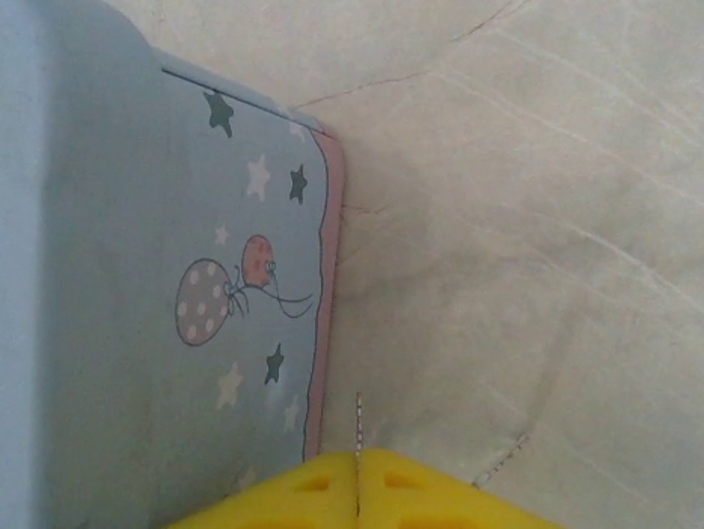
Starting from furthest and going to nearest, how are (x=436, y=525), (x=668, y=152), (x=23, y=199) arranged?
(x=668, y=152) > (x=436, y=525) > (x=23, y=199)

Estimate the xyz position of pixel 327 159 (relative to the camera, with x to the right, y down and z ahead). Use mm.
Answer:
(-5, -20, 112)

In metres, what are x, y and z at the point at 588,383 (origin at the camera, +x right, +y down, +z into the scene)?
(0.043, 0.022, 0.108)

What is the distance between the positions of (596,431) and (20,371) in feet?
0.31

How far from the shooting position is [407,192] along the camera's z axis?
4.60 inches

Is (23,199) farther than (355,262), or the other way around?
(355,262)

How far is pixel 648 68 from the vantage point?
10.2cm

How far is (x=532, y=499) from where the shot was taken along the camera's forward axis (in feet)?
0.37

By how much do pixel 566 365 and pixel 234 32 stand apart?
96 millimetres

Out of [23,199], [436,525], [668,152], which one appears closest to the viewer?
[23,199]

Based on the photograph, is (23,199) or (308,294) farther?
(308,294)

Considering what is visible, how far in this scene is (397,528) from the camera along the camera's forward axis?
6.9 cm

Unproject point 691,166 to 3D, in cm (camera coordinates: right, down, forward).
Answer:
(5.8, -1.7, 10.0)

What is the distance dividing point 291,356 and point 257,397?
0.01 meters

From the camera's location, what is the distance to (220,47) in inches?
5.07

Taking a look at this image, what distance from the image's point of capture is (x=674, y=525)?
0.10 m

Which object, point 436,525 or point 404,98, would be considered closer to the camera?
point 436,525

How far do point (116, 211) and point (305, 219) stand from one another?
4.7 cm

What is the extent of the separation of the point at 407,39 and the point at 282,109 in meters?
0.04

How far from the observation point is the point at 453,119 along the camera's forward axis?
0.372 feet

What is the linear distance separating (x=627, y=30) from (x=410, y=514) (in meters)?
0.09

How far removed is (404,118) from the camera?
4.58 inches

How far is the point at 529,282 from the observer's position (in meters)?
0.11
